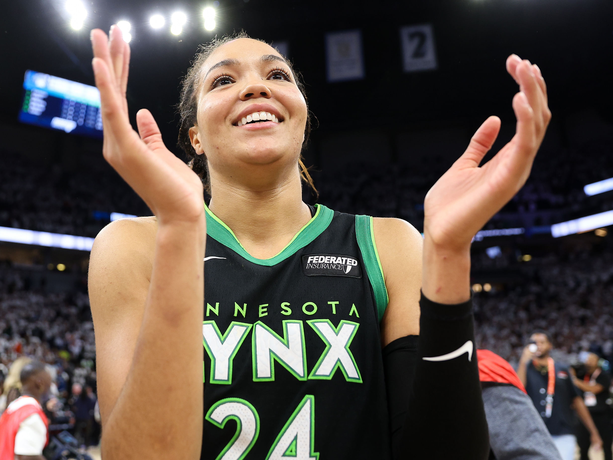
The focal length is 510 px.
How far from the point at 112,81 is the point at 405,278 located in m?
0.85

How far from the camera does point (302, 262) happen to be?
4.46 feet

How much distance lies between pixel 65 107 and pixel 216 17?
623 cm

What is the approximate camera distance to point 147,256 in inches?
50.1

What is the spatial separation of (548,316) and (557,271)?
394cm

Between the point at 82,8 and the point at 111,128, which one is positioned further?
the point at 82,8

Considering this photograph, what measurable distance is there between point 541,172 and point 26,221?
2253 cm

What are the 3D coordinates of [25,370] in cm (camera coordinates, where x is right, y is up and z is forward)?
(-245, -122, 440)

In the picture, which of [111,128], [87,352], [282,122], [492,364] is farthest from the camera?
[87,352]

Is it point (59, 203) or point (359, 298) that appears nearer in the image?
point (359, 298)

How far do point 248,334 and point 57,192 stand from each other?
78.2 ft

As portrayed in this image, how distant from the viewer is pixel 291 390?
45.6 inches

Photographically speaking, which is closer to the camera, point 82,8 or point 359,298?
point 359,298

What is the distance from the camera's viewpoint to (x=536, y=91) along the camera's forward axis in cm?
93

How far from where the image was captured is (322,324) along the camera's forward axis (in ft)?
4.05

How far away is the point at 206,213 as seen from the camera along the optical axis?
4.88ft

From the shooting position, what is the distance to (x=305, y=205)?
1.60 m

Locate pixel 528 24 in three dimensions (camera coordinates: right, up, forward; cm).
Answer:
(732, 677, 1664)

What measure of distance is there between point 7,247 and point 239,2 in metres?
15.8

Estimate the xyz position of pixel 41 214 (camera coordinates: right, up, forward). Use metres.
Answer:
(-11.18, 0.67, 21.31)

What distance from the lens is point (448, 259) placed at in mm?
987

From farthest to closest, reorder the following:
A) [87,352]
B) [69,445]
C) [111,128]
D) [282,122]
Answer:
[87,352], [69,445], [282,122], [111,128]

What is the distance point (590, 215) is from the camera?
843 inches
